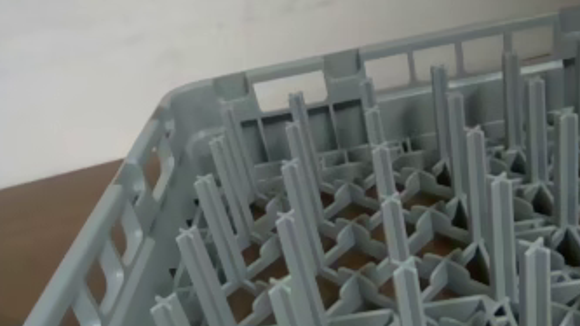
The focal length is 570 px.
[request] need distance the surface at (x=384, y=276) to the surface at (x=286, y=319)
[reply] 12.1 centimetres
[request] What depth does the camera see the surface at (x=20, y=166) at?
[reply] 64.3 centimetres
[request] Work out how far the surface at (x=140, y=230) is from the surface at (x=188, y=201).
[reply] 9.4 centimetres
